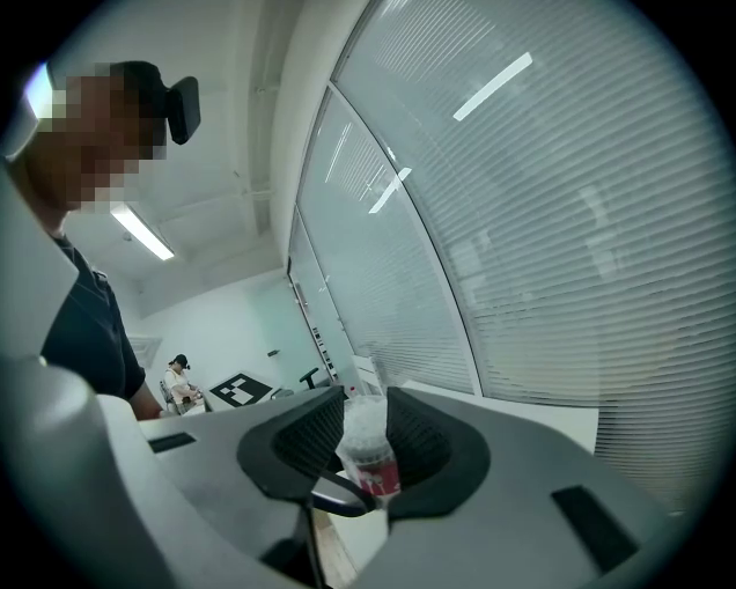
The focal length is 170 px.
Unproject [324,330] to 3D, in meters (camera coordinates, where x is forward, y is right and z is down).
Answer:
(1.840, -0.469, 0.388)

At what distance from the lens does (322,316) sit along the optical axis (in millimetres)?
1737

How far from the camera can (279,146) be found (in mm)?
1318

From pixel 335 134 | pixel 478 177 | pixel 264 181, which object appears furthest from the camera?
pixel 264 181

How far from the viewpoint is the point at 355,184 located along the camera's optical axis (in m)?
0.691

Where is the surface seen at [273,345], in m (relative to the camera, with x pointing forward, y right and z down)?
(2.553, -1.511, 0.814)

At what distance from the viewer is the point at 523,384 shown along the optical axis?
14.41 inches

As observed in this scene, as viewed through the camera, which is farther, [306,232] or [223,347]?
[223,347]

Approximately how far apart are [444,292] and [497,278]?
0.165 metres

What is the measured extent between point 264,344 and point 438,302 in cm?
281.2

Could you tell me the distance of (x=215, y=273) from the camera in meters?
2.346

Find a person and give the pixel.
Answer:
(178, 378)

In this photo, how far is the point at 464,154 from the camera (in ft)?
1.079

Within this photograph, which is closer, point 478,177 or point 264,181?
point 478,177

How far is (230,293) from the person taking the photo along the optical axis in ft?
7.907

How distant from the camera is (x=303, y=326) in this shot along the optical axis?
109.65 inches

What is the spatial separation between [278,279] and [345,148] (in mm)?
2552

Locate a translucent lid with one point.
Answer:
[363, 416]

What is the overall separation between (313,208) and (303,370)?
250.7 cm
